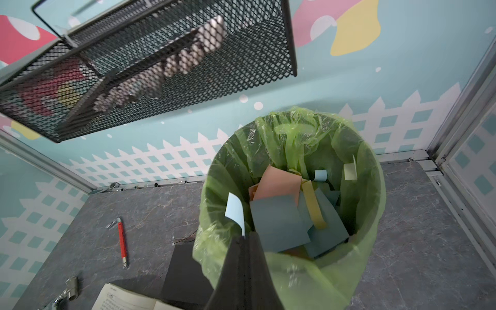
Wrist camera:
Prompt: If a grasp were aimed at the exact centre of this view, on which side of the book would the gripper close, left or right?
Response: right

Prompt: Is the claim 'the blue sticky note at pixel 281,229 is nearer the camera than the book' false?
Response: no

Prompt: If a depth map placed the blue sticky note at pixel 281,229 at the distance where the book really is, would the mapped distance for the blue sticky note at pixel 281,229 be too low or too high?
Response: too high

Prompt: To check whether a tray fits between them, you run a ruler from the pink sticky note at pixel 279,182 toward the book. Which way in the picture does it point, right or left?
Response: left

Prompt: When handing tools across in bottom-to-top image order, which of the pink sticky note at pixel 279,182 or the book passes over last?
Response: the pink sticky note

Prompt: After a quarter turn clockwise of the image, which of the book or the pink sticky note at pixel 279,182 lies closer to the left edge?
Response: the book

